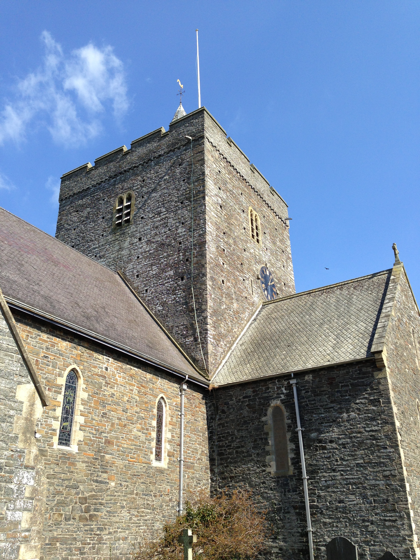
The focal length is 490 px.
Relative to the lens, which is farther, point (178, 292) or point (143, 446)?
point (178, 292)

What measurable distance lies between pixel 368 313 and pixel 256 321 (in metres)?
5.30

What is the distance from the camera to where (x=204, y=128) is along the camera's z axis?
2131 cm

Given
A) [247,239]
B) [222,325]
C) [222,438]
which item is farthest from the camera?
[247,239]

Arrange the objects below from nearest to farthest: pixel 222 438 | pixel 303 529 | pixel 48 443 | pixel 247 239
pixel 48 443 < pixel 303 529 < pixel 222 438 < pixel 247 239

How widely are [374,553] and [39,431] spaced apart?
8.46 meters

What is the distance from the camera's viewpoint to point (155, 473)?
1339 centimetres

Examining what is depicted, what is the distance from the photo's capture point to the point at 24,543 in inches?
259

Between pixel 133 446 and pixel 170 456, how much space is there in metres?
1.77

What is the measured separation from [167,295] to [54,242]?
4.67m

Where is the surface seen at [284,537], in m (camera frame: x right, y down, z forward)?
(2.02, 6.96, 13.21)

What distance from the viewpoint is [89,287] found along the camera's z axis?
52.6 feet

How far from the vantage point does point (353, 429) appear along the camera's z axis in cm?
1323

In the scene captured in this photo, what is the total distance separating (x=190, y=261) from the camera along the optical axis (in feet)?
62.7

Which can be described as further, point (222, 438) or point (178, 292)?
point (178, 292)

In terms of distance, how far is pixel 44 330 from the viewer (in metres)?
11.4

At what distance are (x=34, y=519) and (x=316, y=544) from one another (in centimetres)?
860

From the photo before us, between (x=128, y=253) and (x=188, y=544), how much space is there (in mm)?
13005

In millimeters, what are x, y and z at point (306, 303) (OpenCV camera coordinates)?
(3765, 920, 19047)

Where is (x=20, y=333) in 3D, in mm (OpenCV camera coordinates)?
(-4195, 1189, 10789)

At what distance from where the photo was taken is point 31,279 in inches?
510

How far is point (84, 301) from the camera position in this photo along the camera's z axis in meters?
14.4
